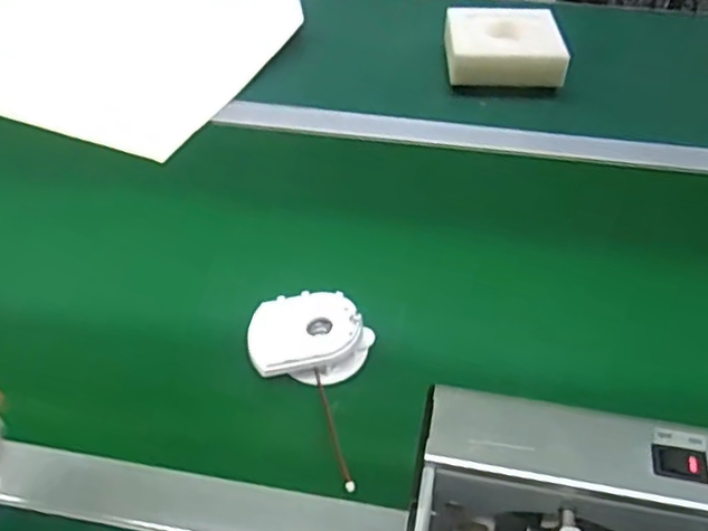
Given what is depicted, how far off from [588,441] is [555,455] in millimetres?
17

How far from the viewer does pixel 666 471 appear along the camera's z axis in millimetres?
280

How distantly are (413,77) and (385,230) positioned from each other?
20.4cm

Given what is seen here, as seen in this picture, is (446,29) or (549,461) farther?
(446,29)

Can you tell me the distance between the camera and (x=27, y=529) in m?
0.410

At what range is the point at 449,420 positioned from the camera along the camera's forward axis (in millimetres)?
298

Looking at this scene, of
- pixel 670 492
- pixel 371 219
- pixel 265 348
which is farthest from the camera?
pixel 371 219

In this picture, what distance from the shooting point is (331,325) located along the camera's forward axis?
501 mm

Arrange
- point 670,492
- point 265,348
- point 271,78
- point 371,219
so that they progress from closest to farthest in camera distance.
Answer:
point 670,492 < point 265,348 < point 371,219 < point 271,78

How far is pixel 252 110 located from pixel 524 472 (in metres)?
0.592

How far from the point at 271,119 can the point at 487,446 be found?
0.554m

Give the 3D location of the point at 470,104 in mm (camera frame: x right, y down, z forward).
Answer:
(133, -185, 816)

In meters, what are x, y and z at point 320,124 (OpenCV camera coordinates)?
(-0.037, -0.153, 0.770)

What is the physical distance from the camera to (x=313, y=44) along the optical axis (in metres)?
0.889

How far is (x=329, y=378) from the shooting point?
0.500 metres

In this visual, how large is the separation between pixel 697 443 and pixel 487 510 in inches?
3.54

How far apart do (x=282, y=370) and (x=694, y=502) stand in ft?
0.905

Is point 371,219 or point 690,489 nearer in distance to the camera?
point 690,489

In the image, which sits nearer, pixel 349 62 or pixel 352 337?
pixel 352 337

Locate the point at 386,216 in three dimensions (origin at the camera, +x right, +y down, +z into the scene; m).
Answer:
(0.035, -0.053, 0.770)

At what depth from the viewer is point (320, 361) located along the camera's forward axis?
48.6 centimetres

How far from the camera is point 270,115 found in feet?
2.553

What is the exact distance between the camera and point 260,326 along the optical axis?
0.506m
